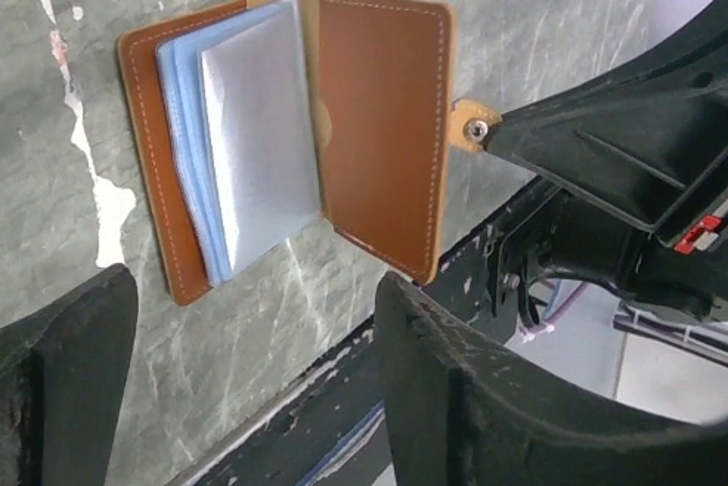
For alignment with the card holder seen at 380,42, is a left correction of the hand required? No
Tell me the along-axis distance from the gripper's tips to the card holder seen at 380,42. 104 mm
